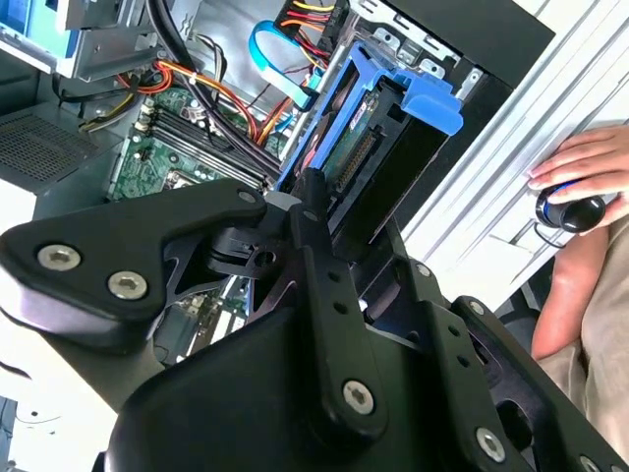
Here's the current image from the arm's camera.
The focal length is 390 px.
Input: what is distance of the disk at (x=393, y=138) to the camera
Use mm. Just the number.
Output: 123
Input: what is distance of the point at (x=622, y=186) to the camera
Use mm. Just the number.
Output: 375
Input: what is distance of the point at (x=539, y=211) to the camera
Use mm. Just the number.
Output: 445
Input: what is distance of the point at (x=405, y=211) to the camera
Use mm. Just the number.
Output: 279
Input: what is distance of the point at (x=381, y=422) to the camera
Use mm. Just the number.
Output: 64
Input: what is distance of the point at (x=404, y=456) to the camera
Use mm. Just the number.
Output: 66
